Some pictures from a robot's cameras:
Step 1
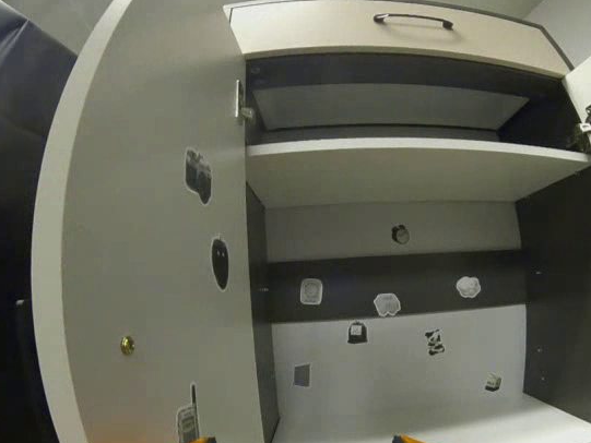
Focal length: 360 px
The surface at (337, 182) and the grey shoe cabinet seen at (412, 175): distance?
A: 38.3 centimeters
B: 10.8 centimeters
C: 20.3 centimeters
B
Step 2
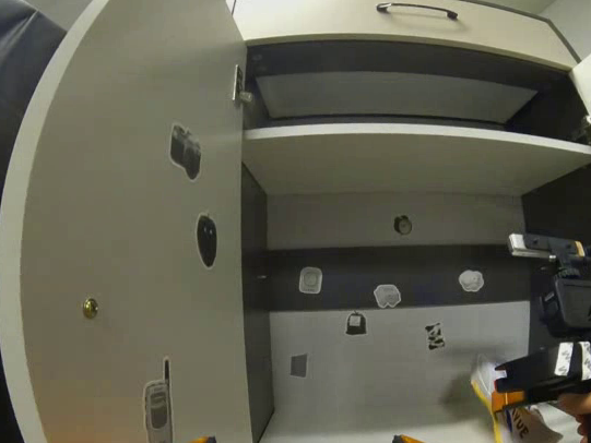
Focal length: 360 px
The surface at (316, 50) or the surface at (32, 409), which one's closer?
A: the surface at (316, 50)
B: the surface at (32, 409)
B
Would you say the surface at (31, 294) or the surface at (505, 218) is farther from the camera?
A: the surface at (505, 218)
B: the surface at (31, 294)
A
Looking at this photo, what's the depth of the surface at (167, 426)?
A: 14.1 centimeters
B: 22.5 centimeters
A
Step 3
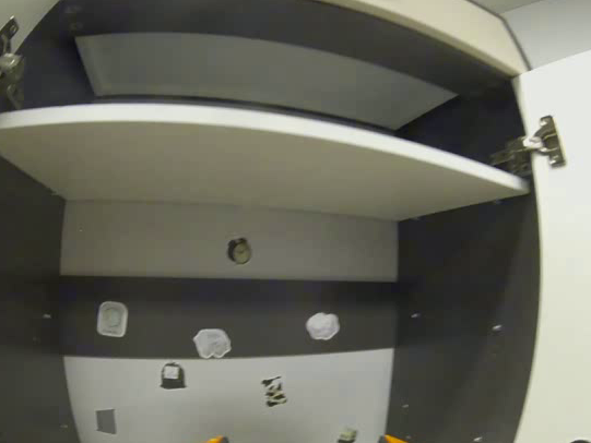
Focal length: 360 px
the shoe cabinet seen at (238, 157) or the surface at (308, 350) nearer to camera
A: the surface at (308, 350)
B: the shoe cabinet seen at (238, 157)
B
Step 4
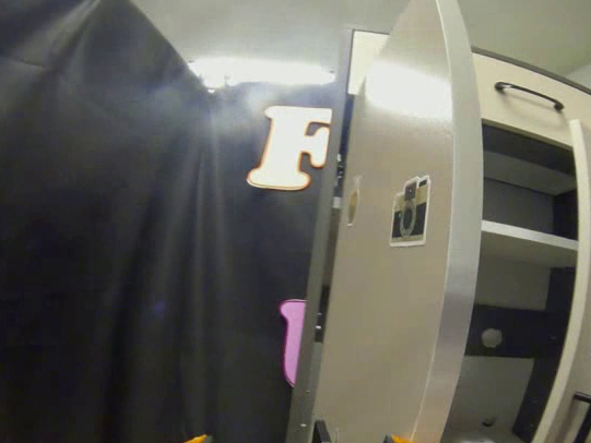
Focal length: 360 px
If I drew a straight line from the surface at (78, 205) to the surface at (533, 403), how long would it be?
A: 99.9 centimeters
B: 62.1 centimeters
A
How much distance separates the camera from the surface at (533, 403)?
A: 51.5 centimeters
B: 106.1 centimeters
A
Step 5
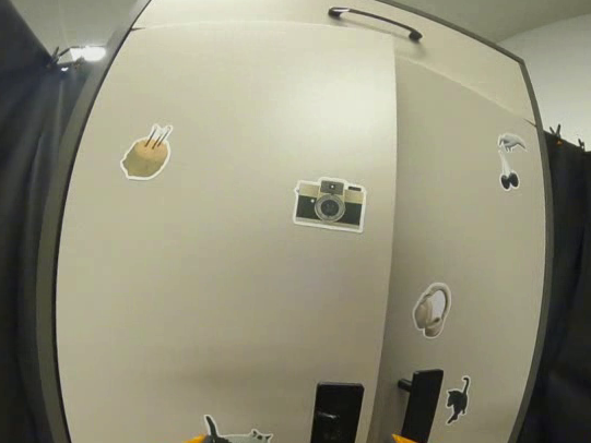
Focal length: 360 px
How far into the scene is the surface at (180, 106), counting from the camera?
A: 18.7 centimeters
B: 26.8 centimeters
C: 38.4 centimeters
A
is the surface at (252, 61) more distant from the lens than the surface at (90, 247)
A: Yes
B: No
A
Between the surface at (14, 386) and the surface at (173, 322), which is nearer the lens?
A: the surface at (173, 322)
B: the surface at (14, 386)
A
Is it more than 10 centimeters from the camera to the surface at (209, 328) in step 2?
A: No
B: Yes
B
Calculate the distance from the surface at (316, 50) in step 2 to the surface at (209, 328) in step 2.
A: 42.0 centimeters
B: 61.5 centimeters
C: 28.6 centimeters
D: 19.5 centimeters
A
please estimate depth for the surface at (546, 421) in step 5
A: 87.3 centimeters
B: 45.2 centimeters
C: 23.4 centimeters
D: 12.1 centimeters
B
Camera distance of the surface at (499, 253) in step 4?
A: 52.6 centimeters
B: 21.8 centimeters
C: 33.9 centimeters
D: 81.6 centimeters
A
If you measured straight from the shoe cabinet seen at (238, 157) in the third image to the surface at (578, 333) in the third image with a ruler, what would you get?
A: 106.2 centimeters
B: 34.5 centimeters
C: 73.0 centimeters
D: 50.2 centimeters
B
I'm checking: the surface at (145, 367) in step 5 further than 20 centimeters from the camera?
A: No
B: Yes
A
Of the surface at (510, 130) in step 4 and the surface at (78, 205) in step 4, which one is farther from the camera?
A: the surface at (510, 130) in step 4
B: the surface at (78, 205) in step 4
B
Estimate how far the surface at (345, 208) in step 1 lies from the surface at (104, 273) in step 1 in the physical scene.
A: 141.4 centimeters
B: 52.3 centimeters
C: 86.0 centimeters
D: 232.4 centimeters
B
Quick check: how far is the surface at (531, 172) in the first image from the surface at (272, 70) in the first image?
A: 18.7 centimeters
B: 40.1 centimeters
B
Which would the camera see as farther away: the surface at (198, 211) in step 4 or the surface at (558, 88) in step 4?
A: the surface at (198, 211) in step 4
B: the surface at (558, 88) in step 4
A
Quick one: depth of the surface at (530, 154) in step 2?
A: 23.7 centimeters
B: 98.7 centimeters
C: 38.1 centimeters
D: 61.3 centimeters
C
